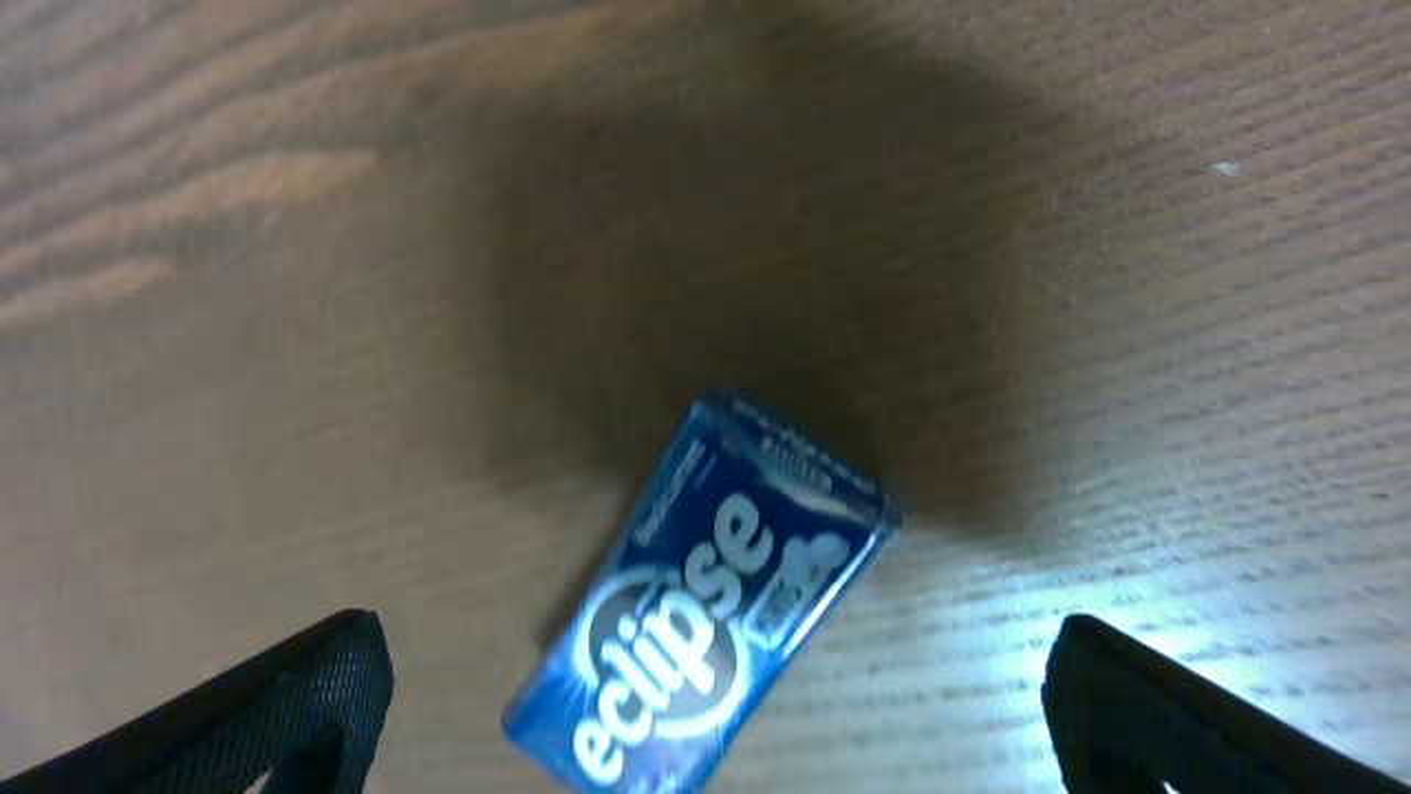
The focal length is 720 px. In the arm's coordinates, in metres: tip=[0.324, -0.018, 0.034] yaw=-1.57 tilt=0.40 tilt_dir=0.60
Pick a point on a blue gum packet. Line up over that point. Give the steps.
Blue gum packet: at (761, 526)
Going straight down, the gripper lands at: (733, 593)
Error right in the picture ≈ 0.004 m
Error up in the picture ≈ 0.012 m
Picture right, in the arm's axes = (cos(yaw), sin(yaw)) = (cos(-1.57), sin(-1.57)) = (0.001, -1.000)
Picture up, in the arm's axes = (-sin(yaw), cos(yaw)) = (1.000, 0.001)
Move = error right · picture right + error up · picture up = 0.004 · (0.001, -1.000) + 0.012 · (1.000, 0.001) = (0.012, -0.004) m
New position = tip + move = (0.324, -0.018) + (0.012, -0.004) = (0.336, -0.022) m
Distance to move = √(0.012² + (-0.004)²) = 0.013 m
Lined up to begin with (within 0.02 m)? 0.013 < 0.02, so yes
